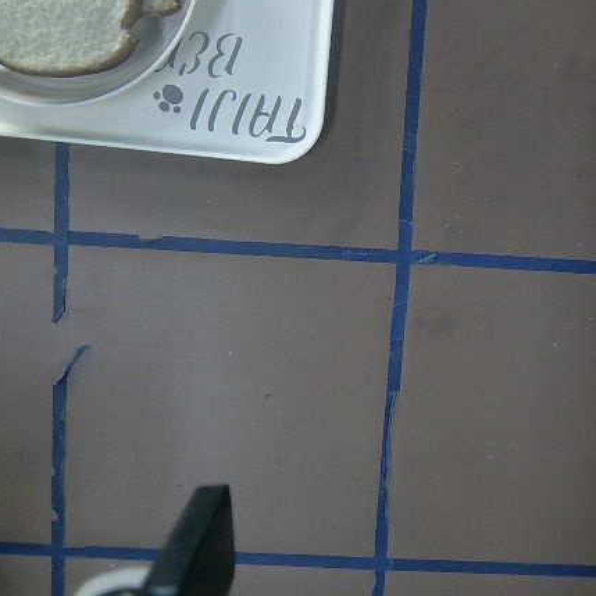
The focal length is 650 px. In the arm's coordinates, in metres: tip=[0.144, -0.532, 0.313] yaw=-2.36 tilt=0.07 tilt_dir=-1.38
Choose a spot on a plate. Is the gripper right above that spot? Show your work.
Plate: at (159, 34)
Spot straight below the gripper: (378, 318)
Error right in the picture ≈ -0.146 m
Error up in the picture ≈ 0.202 m
Picture right, in the arm's axes = (cos(yaw), sin(yaw)) = (cos(-2.36), sin(-2.36)) = (-0.710, -0.704)
Picture up, in the arm's axes = (-sin(yaw), cos(yaw)) = (0.704, -0.710)
Move = error right × picture right + error up × picture up = -0.146 × (-0.710, -0.704) + 0.202 × (0.704, -0.710) = (0.246, -0.041) m
Target = tip + move = (0.144, -0.532) + (0.246, -0.041) = (0.390, -0.573) m
Length of the move = √(0.246² + (-0.041)²) = 0.249 m
Lined up (within 0.02 m)? 0.249 ≥ 0.02, so no
